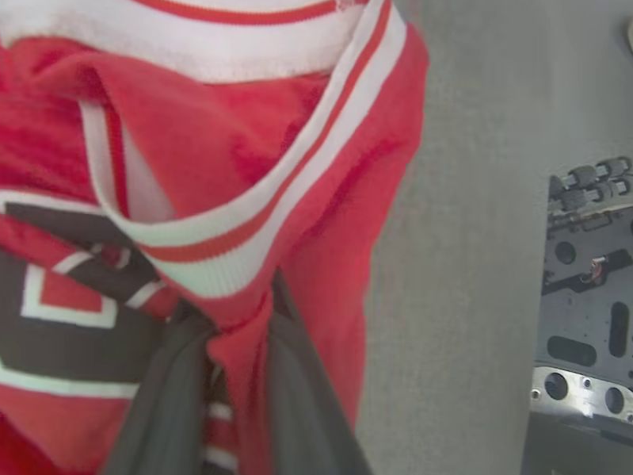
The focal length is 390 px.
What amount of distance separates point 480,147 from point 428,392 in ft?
0.40

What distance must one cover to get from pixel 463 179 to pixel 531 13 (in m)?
0.12

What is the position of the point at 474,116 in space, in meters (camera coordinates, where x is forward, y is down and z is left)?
(0.209, -0.062, -0.080)

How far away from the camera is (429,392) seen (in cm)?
17.6

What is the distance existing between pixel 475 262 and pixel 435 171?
0.153 ft

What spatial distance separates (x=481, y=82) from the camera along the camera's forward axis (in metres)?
0.21

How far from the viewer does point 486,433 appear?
18.4 centimetres

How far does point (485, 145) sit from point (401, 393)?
0.13m

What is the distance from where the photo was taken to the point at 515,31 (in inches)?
9.05

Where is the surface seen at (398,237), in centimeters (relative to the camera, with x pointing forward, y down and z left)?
(18.3, 0.0, -3.6)

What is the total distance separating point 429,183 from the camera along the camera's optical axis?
19.4cm

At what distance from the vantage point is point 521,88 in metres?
0.22

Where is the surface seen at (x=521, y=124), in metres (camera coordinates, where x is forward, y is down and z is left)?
(0.217, -0.059, -0.106)

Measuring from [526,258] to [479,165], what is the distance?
5.1 cm

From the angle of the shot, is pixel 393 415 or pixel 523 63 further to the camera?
pixel 523 63

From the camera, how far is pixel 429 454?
0.566 feet

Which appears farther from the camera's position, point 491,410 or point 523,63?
point 523,63

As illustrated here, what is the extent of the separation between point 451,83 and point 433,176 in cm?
5.3

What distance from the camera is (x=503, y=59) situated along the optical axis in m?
0.22

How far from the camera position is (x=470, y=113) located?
0.21 metres
